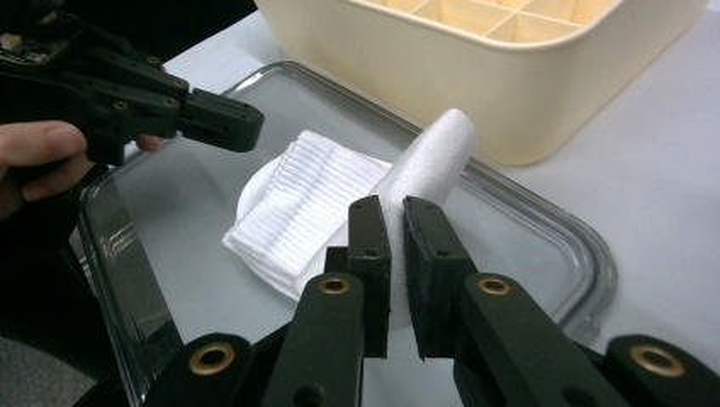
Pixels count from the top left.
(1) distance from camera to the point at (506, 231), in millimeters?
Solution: 175mm.
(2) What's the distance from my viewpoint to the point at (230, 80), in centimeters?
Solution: 33.4cm.
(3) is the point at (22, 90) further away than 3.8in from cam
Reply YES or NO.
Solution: YES.
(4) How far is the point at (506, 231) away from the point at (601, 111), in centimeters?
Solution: 9.7cm.
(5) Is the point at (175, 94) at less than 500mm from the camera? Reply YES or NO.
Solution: YES.
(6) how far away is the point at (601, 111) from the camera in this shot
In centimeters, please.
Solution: 20.5cm.
